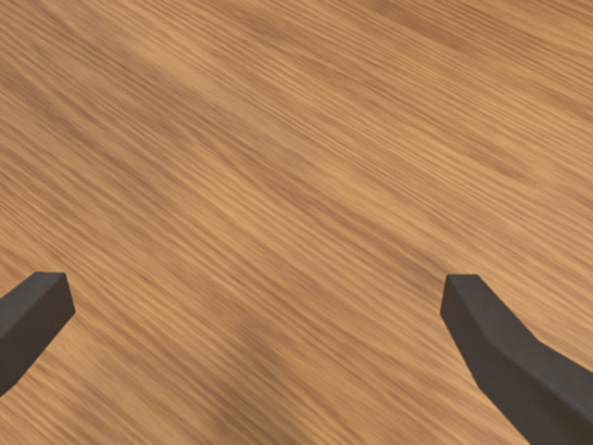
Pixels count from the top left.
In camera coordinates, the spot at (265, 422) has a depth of 13.6 centimeters.
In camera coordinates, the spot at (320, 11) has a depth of 20.6 centimeters.
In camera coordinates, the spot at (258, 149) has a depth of 17.5 centimeters.
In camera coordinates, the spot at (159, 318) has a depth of 14.8 centimeters.
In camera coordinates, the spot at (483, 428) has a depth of 13.7 centimeters.
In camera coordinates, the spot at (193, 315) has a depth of 14.8 centimeters.
